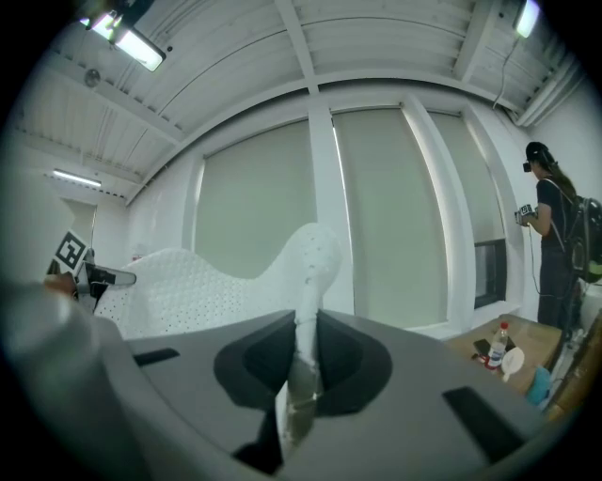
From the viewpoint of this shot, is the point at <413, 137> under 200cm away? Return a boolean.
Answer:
True
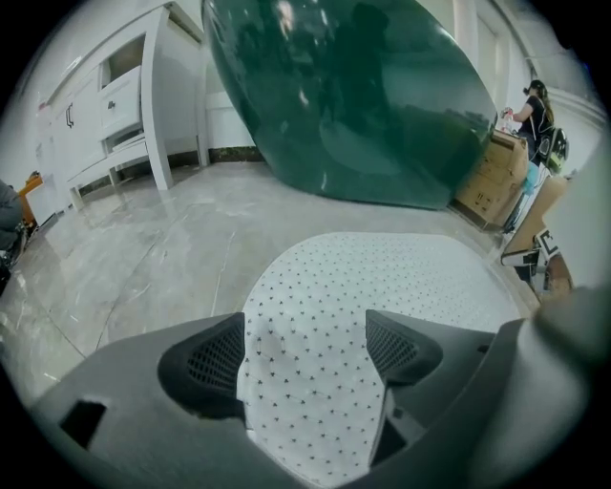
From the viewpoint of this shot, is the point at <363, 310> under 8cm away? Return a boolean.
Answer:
False
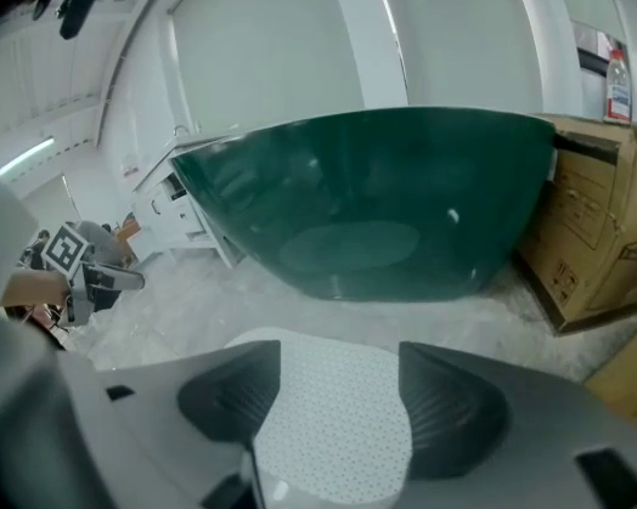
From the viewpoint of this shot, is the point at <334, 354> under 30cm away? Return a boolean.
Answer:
False
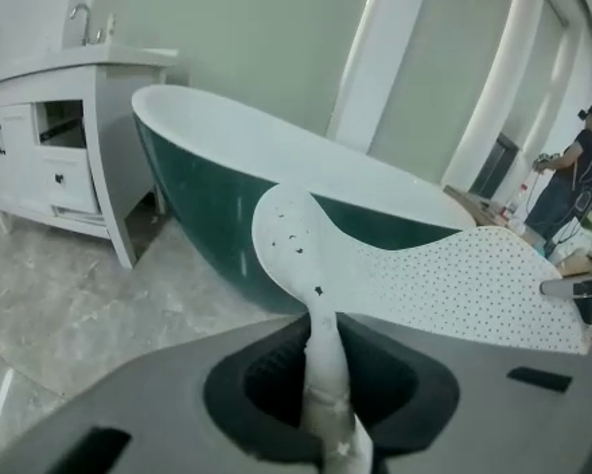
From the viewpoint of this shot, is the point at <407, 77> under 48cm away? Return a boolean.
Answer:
False
